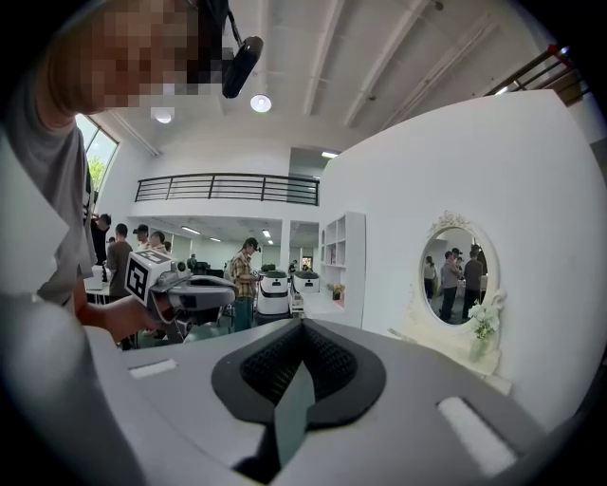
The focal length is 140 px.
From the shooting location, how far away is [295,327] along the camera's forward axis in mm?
99

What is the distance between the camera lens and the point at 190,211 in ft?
10.609

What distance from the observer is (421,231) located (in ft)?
2.751

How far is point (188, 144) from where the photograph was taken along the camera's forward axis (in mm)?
3317

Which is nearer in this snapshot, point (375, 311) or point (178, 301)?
point (178, 301)

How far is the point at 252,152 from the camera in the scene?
3678 mm

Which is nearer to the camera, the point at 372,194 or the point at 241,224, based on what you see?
the point at 372,194

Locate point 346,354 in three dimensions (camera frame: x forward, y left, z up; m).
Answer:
(0.068, -0.024, -0.060)

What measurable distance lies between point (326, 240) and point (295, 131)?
3864 millimetres

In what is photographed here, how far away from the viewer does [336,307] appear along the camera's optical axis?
1.659 meters

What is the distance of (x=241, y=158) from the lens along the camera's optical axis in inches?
142.22

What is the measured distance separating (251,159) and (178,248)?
193.82 inches

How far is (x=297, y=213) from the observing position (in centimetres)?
350.8

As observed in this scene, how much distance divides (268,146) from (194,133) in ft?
8.631

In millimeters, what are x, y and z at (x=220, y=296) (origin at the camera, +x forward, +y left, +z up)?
(202, 131, -77)

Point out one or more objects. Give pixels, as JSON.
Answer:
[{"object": "oval mirror", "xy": [458, 274]}]

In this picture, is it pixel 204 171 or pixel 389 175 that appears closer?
pixel 389 175

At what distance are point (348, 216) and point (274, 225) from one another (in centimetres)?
265.2
